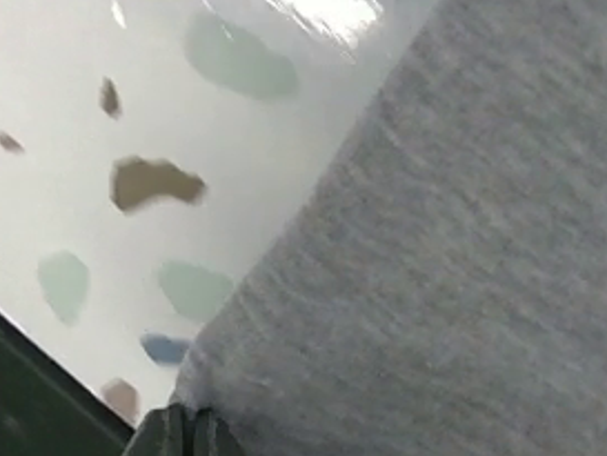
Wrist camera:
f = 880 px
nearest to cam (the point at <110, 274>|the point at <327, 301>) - The point at <327, 301>.
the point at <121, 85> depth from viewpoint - 16 cm.
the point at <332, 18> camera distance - 14 cm.
